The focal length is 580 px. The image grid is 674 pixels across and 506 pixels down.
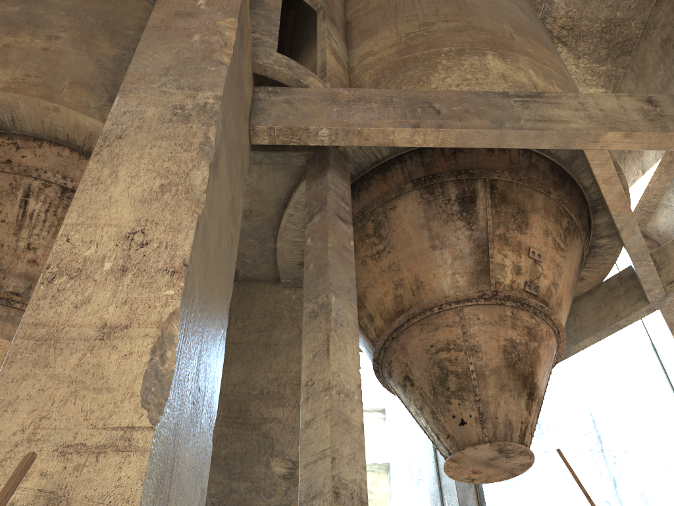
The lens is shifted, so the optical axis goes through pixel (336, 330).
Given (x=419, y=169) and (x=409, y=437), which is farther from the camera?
(x=409, y=437)

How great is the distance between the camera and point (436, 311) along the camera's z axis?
5429 mm

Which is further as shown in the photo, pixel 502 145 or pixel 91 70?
pixel 91 70

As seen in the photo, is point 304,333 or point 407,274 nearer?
point 304,333

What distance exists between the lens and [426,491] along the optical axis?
146 feet

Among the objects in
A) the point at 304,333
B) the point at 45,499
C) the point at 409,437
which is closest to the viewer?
the point at 45,499

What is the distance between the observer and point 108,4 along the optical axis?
22.0 feet

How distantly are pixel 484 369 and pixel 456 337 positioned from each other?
39cm

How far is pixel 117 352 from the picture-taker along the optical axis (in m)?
2.26

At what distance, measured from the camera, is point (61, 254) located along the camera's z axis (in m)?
2.59

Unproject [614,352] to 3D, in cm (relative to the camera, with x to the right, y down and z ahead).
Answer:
(1267, 98, 2641)

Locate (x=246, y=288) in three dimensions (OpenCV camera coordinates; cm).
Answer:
(-114, -53, 729)

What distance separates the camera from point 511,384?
17.1ft

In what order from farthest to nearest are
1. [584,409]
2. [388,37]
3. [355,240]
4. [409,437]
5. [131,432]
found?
1. [584,409]
2. [409,437]
3. [388,37]
4. [355,240]
5. [131,432]

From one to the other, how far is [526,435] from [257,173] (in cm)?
375

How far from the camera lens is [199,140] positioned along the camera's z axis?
318 centimetres

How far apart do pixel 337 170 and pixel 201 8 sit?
1.83m

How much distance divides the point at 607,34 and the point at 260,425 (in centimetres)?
920

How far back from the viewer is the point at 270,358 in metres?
6.62

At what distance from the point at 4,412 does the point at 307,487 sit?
1.94 m

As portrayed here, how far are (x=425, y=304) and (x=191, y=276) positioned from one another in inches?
127

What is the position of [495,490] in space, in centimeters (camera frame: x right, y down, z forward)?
(1240, 1241, 4512)

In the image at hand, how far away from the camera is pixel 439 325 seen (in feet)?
17.8
